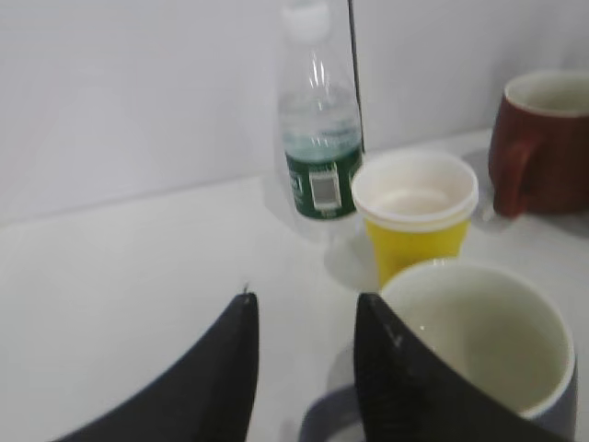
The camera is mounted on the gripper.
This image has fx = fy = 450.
In 3D, how far are the fingertips from the gray cup at (x=479, y=350) in metres?
0.142
